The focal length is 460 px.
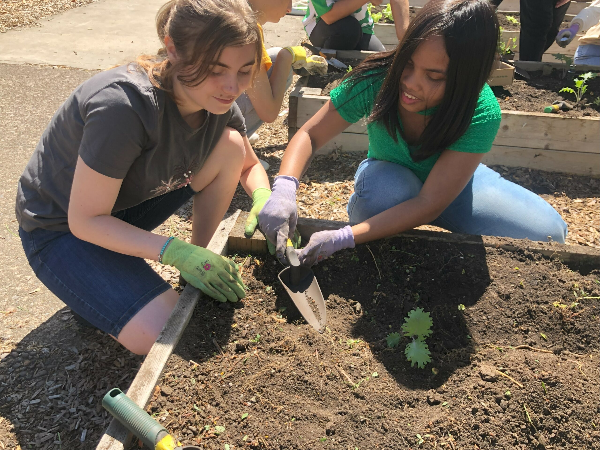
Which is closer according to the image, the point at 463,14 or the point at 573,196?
the point at 463,14

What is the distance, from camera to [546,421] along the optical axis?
147cm

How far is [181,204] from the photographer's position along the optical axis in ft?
7.26

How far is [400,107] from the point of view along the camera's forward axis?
2.10 m

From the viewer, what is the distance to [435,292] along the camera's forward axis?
1.92m

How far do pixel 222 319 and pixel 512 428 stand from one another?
106 centimetres

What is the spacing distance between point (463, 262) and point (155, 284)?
1302 mm

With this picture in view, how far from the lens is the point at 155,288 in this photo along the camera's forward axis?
1.79 m

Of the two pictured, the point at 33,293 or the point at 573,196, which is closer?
the point at 33,293

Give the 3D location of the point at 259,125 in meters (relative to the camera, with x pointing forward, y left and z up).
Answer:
(3.56, 0.31, 0.78)

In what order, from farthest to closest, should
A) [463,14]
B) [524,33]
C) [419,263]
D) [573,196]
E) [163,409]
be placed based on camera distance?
[524,33], [573,196], [419,263], [463,14], [163,409]

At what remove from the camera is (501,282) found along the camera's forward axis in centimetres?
194

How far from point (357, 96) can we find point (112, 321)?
1449 mm

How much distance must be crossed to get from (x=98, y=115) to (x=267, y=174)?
2081 millimetres

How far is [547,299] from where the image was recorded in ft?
6.15

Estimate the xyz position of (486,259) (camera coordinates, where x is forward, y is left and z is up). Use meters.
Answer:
(2.03, -0.83, -0.15)

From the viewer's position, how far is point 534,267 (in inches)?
78.9

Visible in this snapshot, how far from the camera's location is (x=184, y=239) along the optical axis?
9.10 feet

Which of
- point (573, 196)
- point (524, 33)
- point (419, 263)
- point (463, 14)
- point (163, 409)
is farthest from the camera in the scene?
point (524, 33)

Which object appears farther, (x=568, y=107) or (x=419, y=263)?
(x=568, y=107)

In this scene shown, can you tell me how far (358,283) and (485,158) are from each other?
202 centimetres

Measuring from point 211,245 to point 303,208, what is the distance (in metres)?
1.21

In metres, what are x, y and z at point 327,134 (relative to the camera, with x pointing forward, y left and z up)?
(2.29, -0.14, 0.45)
